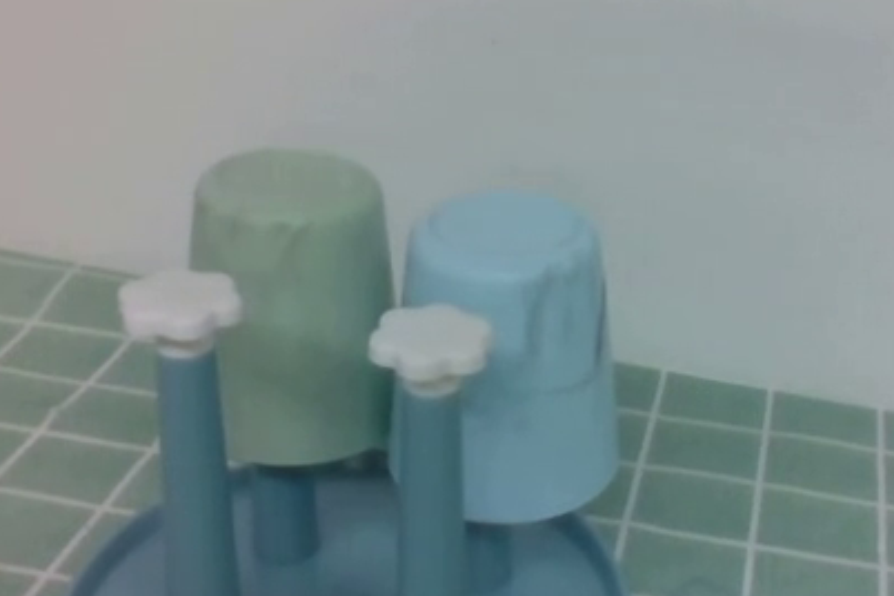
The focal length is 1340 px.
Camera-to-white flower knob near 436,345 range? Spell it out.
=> thirty centimetres
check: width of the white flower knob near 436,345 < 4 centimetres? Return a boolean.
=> true
